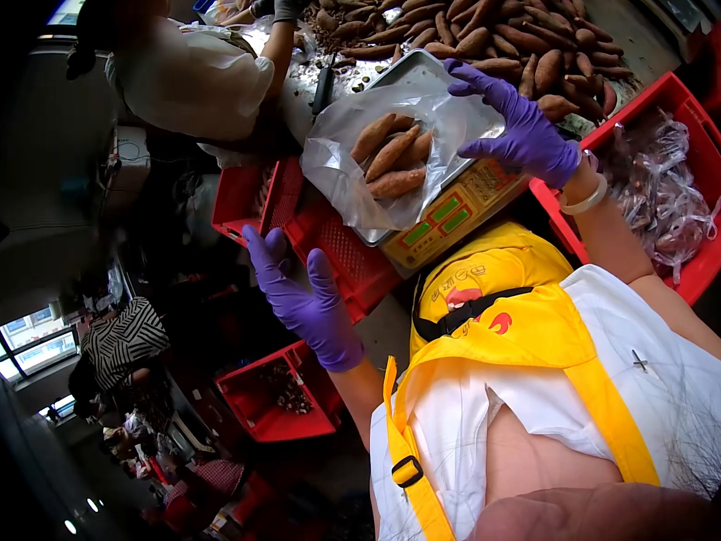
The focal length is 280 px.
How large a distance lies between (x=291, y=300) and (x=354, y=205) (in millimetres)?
127

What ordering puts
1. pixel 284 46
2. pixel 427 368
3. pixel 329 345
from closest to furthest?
pixel 427 368 < pixel 329 345 < pixel 284 46

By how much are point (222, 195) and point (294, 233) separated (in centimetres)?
87.0

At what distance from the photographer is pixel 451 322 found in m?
0.330

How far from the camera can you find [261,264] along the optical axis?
0.874 ft

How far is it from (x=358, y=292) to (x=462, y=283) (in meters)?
0.585

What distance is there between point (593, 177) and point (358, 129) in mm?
377

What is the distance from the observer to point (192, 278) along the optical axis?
5.784 feet

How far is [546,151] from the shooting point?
0.208 m

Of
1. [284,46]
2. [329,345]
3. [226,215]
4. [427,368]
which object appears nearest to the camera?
[427,368]

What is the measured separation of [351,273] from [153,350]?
1.092 metres

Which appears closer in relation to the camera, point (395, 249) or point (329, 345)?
point (329, 345)

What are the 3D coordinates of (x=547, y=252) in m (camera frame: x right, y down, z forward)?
(0.278, -0.027, 0.347)

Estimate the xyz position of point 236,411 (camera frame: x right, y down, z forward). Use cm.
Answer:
(-74.2, 80.3, 134.1)

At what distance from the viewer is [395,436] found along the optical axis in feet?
0.648

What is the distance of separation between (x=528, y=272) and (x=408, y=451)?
269 millimetres

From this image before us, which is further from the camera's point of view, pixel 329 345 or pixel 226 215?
pixel 226 215

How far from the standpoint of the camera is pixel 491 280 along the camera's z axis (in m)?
0.330

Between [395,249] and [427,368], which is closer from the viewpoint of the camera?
[427,368]

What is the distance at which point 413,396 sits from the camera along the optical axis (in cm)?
22.4

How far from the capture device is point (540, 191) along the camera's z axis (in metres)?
0.424

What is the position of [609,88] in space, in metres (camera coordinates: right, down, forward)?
(0.547, -0.424, 0.322)

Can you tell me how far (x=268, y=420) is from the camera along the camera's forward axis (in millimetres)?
1428
